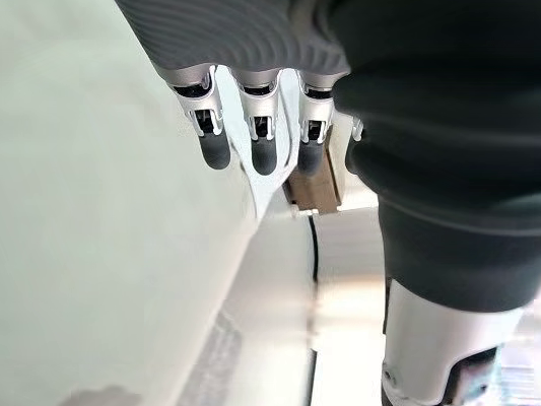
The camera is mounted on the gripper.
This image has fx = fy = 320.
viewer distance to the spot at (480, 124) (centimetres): 5.9
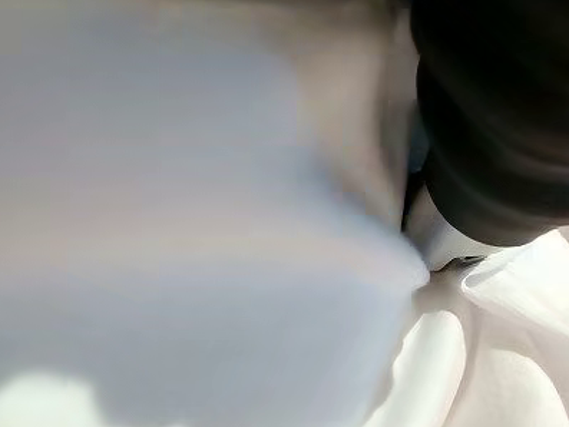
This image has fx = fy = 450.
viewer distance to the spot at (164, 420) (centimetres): 10.9
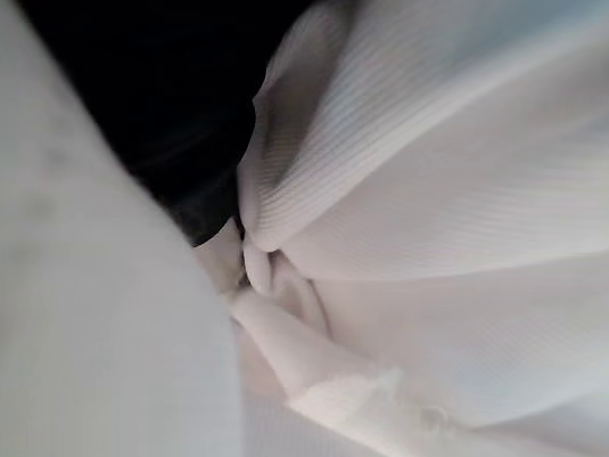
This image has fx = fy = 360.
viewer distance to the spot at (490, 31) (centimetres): 7.1
